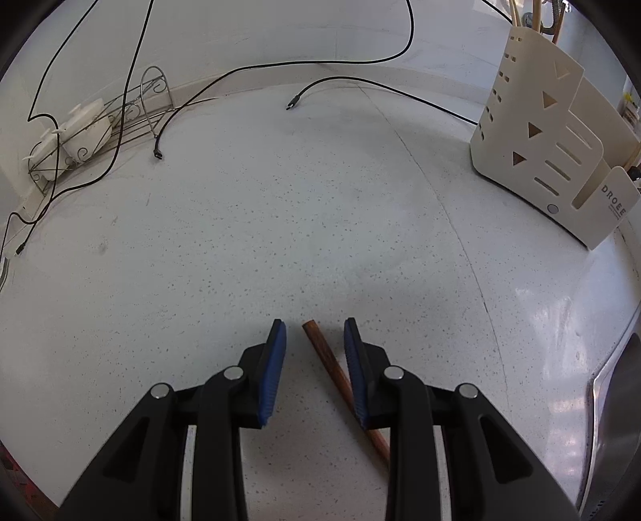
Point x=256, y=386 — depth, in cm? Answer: Roughly 7.1 centimetres.
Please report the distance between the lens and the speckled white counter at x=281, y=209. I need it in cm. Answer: Roughly 17.1 centimetres.
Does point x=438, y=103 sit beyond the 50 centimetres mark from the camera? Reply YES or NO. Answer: NO.
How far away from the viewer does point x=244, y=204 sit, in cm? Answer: Roughly 17.4 centimetres.
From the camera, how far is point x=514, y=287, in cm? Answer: Roughly 13.9 centimetres.
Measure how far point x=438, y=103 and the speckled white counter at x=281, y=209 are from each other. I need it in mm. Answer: Roughly 326 millimetres.
